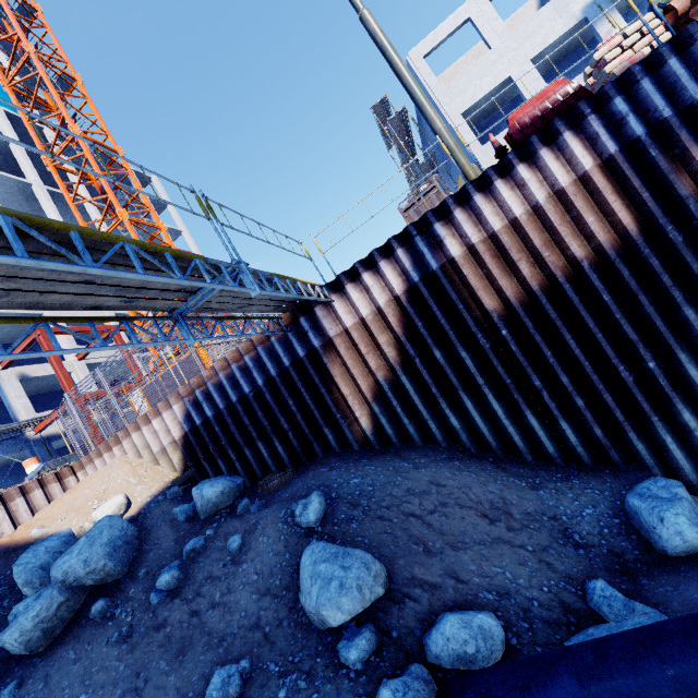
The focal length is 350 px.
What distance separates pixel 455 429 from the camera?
27.1 feet

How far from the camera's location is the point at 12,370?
19.4m

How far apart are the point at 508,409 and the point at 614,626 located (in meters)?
4.25

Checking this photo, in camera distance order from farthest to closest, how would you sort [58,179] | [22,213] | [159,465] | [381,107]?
[381,107] → [58,179] → [159,465] → [22,213]

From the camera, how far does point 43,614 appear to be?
21.3 feet

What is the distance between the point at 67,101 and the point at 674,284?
25931mm

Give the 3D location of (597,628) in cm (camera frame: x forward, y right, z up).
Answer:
(437, 310, -350)

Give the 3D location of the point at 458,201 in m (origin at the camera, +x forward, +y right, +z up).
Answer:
(7.91, 2.48, 3.35)

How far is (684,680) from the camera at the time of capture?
3.07 metres

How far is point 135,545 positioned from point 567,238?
38.4 ft

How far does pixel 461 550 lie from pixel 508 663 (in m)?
2.09

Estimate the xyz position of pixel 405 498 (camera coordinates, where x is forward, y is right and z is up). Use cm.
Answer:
(714, 115, -307)

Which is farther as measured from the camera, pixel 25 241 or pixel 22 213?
pixel 25 241

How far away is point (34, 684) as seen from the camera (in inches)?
228

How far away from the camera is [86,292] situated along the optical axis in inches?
158

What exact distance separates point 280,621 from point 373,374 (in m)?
5.18

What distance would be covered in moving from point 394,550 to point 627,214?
7.87 meters

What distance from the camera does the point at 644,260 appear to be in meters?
6.96

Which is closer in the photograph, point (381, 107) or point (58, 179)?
point (58, 179)

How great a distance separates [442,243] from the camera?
8016mm

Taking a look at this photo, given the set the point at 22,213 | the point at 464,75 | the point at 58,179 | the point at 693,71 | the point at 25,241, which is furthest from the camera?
the point at 464,75

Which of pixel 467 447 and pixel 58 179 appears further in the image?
pixel 58 179

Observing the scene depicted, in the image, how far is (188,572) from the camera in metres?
6.91
